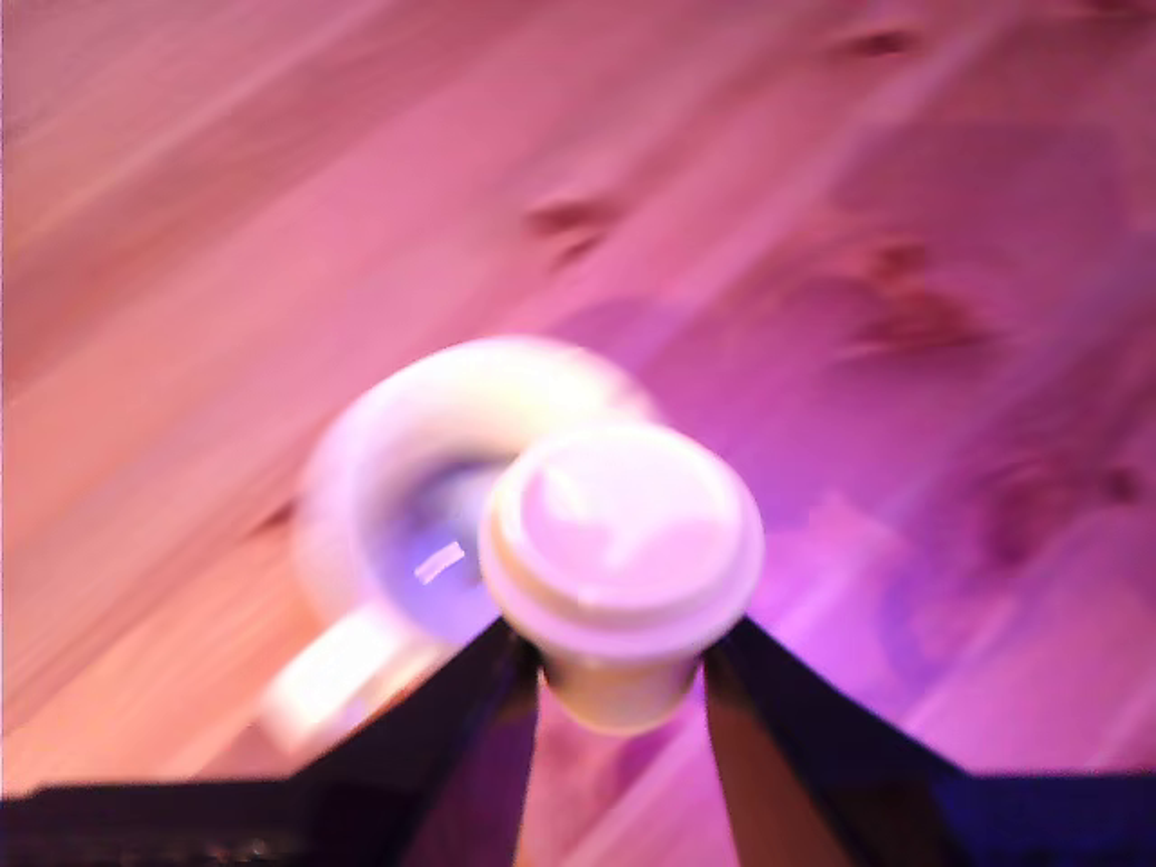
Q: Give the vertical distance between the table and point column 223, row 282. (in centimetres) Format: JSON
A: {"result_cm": 0}
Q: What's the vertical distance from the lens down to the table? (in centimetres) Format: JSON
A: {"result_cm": 26}
